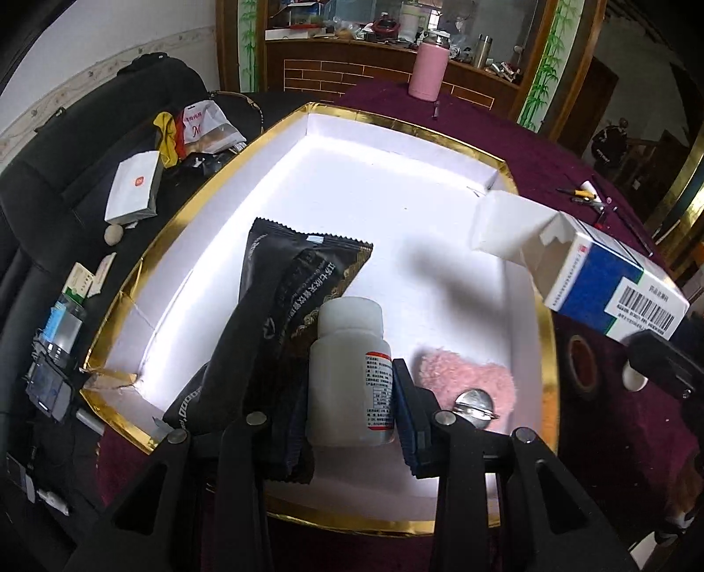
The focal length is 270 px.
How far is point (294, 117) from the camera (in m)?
0.23
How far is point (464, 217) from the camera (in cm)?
22.9
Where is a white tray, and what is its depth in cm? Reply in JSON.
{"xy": [352, 176], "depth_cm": 23.4}
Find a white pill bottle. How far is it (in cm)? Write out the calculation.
Pixel: (350, 374)
Edge pixels: (309, 372), (392, 372)
Size in pixels = 392 − 309 = 83 px
Physical size ≈ 3.2 cm
Depth = focal length × physical size ÷ size in pixels = 270 × 3.2 ÷ 83 = 10.4 cm
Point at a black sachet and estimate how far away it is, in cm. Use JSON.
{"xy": [304, 282], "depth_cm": 11.8}
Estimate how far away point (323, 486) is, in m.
0.10
